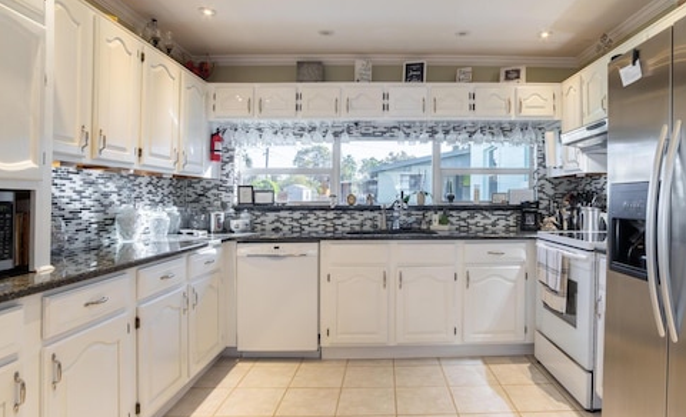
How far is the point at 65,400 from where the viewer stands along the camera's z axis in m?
1.60

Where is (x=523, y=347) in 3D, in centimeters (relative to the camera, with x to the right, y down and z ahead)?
(144, 111, 317)

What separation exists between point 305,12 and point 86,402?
257 centimetres

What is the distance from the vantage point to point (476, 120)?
138 inches

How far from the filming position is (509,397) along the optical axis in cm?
246

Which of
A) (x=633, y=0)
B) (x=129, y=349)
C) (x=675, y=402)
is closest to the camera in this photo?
(x=675, y=402)

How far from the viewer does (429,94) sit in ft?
11.3

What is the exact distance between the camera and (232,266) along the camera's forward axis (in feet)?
10.7

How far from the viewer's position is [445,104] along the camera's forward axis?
11.3ft

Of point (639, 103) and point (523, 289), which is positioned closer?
point (639, 103)

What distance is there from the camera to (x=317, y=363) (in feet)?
10.4

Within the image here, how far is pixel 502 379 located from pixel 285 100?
2.70 m

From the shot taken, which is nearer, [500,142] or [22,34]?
[22,34]

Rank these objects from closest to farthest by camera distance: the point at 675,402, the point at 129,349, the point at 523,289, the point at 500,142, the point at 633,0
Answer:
the point at 675,402 < the point at 129,349 < the point at 633,0 < the point at 523,289 < the point at 500,142

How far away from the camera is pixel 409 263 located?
3.19 m

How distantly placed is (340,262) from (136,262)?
152 centimetres

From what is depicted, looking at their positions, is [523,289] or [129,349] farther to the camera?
[523,289]

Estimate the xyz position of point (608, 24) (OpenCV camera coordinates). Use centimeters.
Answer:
(193, -133, 295)

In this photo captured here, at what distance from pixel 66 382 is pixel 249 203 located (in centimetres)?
240

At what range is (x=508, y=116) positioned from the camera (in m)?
3.39

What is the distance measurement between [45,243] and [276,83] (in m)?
2.25

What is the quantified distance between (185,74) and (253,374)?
2.20 meters

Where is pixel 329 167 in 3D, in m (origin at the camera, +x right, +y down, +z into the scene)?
(-0.11, -0.37, 3.93)
